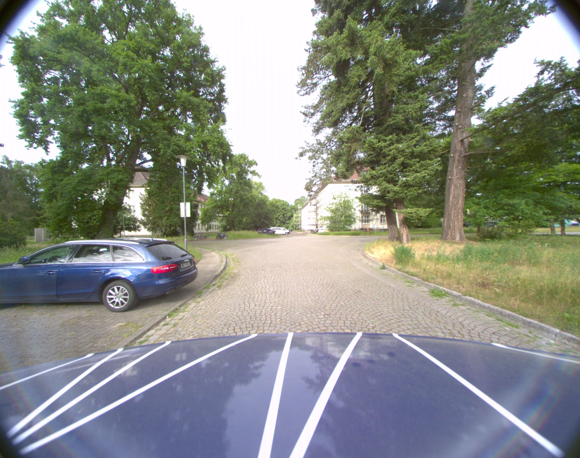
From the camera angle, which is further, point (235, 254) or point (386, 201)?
point (235, 254)

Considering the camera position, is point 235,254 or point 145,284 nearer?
point 145,284

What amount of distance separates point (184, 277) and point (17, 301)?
9.48 feet

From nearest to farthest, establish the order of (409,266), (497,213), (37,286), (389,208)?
1. (37,286)
2. (409,266)
3. (497,213)
4. (389,208)

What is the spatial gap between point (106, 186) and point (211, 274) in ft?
45.2

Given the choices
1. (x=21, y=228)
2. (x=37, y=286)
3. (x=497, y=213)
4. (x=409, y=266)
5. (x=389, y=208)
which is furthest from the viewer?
(x=21, y=228)

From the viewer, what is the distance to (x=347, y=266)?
28.5 ft

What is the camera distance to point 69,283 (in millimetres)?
3912

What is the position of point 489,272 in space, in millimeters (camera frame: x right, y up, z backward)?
(5604, -1169, -5748)

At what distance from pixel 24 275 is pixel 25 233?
79.2 ft

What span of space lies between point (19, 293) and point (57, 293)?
2.24 ft

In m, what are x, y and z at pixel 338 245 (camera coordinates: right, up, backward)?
(4.37, -1.30, -18.80)

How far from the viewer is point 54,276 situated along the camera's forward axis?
156 inches

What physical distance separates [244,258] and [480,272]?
402 inches

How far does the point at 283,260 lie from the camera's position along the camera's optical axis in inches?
423

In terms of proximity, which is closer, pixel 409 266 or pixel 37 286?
pixel 37 286

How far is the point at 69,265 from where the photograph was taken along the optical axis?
4.14 meters

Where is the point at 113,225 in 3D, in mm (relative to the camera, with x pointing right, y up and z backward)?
(-16965, 581, -19424)

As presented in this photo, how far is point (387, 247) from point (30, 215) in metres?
89.4

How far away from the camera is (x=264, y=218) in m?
69.2

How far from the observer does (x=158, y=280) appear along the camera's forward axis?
4115 millimetres

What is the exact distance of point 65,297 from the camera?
3927mm

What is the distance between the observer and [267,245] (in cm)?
1975
